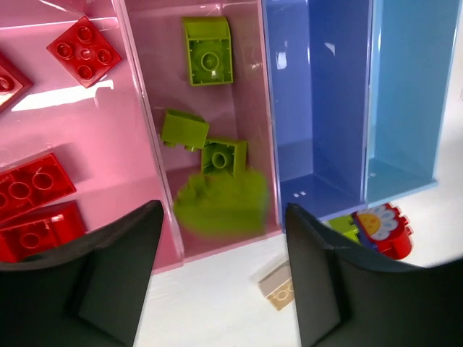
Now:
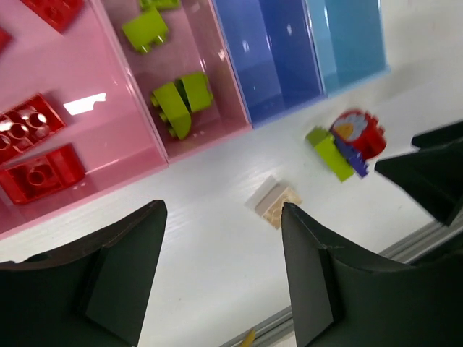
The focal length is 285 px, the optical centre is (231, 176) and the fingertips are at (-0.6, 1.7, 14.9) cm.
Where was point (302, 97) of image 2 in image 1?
[337, 196]
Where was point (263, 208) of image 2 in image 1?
[268, 289]
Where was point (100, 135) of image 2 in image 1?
[111, 195]
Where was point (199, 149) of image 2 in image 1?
[220, 250]
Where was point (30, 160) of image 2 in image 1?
[26, 222]
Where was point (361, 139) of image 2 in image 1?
[387, 242]
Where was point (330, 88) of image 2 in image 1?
[373, 198]
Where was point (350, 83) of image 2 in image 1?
[395, 194]
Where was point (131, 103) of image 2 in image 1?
[151, 168]
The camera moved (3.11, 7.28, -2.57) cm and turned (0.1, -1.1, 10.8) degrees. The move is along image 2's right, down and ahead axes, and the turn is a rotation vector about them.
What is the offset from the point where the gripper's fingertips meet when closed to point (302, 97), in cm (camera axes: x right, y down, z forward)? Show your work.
In image 1: (337, 196)
Lens distortion: small
With the camera's turn undone = (337, 196) rotated by (-0.1, 1.1, -10.8) degrees = (345, 176)
Parallax in y = 176 - 97 = 79 px
Pixels from centre = 176 - 176 = 0 px
Depth = (focal length * move down - pixels from centre * move ahead) / parallax = (285 * 7.28 - 0 * (-2.57)) / 79 = (2074.8 - 0) / 79 = 2074.8 / 79 = 26.3 cm
Right of the camera = (x - centre x) * depth / focal length = (302 - 231) * 26.3 / 285 = 6.6 cm
Down from the camera = (y - centre y) * depth / focal length = (97 - 176) * 26.3 / 285 = -7.3 cm
From the fingertips = (right, down, depth) - fingertips = (6.6, -7.3, 26.3) - (-0.6, 1.7, 14.9) = (7.2, -9.0, 11.4) cm
If I closed now, would that point be between the fingertips? no
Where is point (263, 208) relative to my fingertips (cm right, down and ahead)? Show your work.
In image 1: (268, 289)
Lens distortion: small
With the camera's turn undone = (268, 289) rotated by (-0.1, 1.1, -10.8) degrees = (294, 280)
Parallax in y = 280 - 208 = 72 px
Pixels from centre = 280 - 176 = 104 px
Depth = (focal length * move down - pixels from centre * move ahead) / parallax = (285 * 7.28 - 104 * (-2.57)) / 72 = (2074.8 - (-267.28)) / 72 = 2342.08 / 72 = 32.5 cm
Right of the camera = (x - centre x) * depth / focal length = (263 - 231) * 32.5 / 285 = 3.6 cm
Down from the camera = (y - centre y) * depth / focal length = (208 - 176) * 32.5 / 285 = 3.6 cm
From the fingertips = (right, down, depth) - fingertips = (3.6, 3.6, 32.5) - (-0.6, 1.7, 14.9) = (4.2, 1.9, 17.6) cm
If I closed now, would that point be between the fingertips? no
